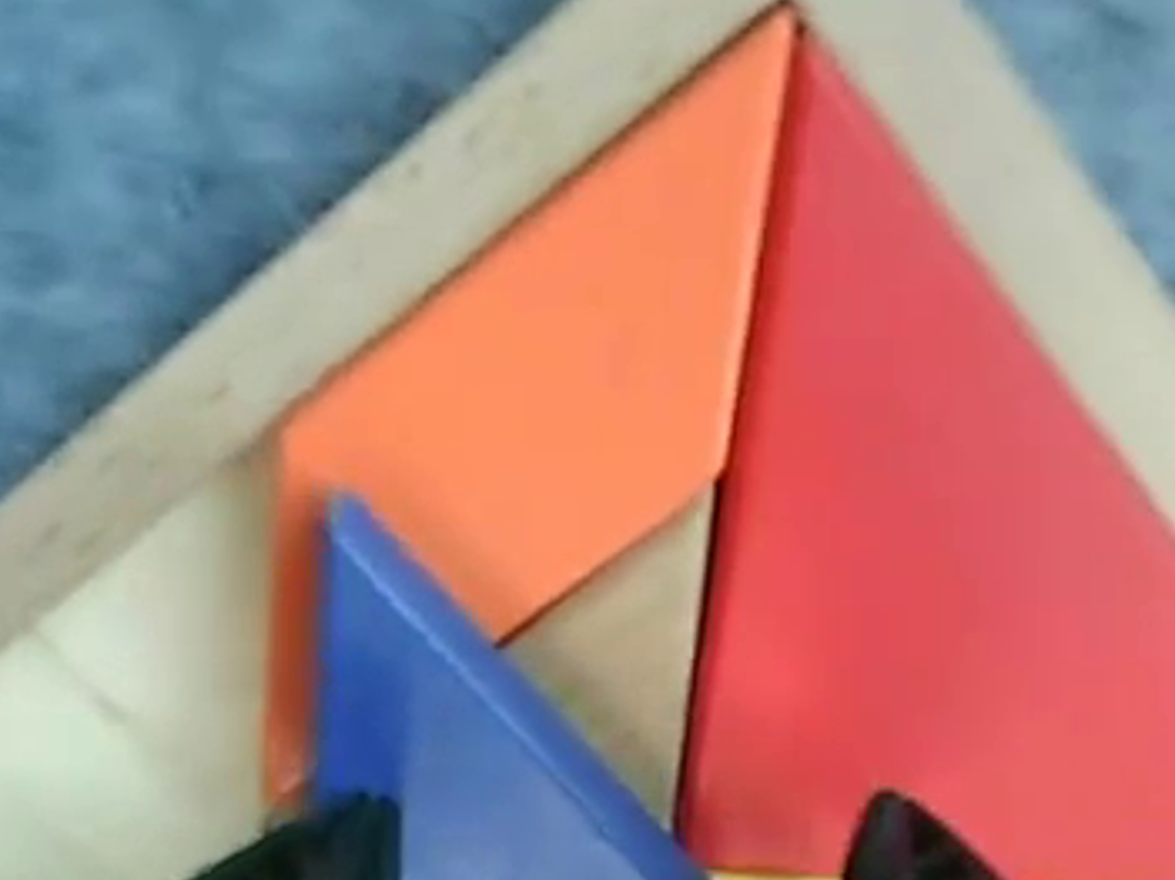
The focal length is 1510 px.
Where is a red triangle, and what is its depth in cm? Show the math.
Pixel: (955, 610)
Edge pixels: (684, 791), (1127, 472)
Apparent size = √((1127 − 684)² + (791 − 472)²) = 546 px
Actual size ≈ 4.1 cm
Depth = focal length × actual size / apparent size = 1510 × 4.1 / 546 = 11.3 cm
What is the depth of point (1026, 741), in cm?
11.9
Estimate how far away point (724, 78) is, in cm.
10.0
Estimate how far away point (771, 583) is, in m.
0.114
